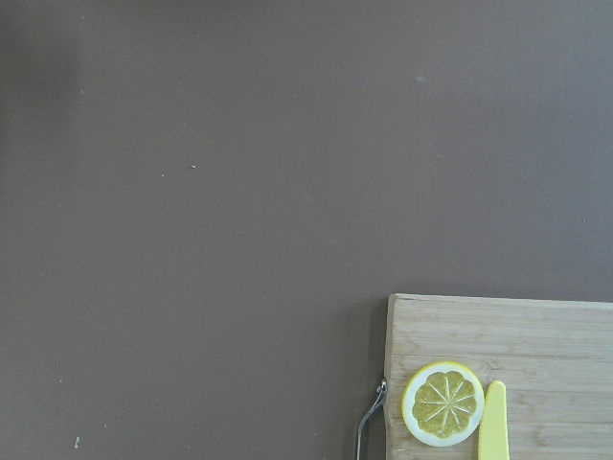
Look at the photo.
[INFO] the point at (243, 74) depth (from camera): 31.6 centimetres
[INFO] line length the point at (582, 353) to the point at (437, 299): 11.5 centimetres
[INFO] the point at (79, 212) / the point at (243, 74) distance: 14.9 centimetres
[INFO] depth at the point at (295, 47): 31.9 centimetres
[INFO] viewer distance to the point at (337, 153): 32.2 centimetres
